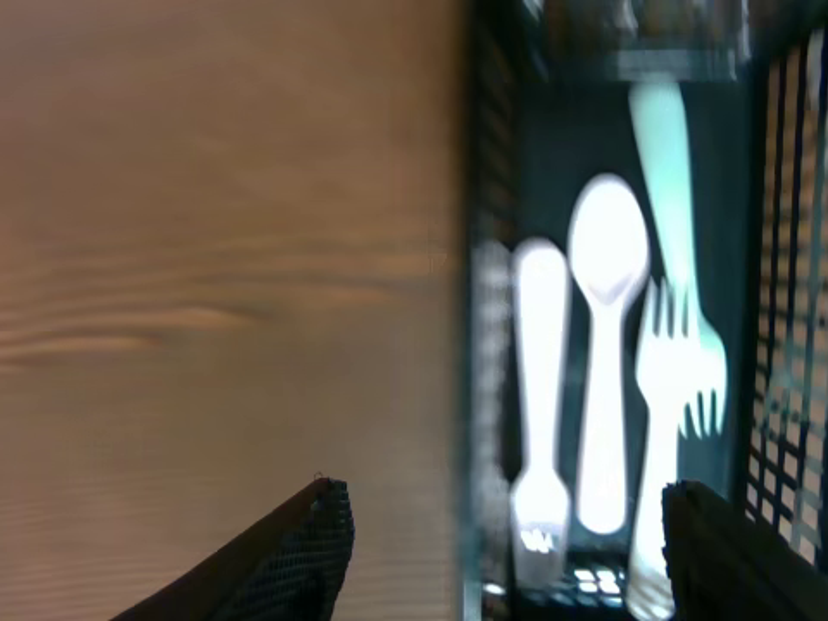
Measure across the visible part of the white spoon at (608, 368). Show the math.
Real size ≈ 17.1 cm
Edges: (608, 175), (608, 533)
Size in the image = 533 - 175 = 358 px
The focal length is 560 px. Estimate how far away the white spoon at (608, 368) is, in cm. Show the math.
Depth = focal length * real size / size in the image = 560 * 17.1 / 358 = 26.7 cm
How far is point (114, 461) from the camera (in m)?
0.295
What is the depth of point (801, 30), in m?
0.213
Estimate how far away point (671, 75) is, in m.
0.248
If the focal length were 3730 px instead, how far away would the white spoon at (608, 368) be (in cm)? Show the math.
Depth = focal length * real size / size in the image = 3730 * 17.1 / 358 = 178.2 cm
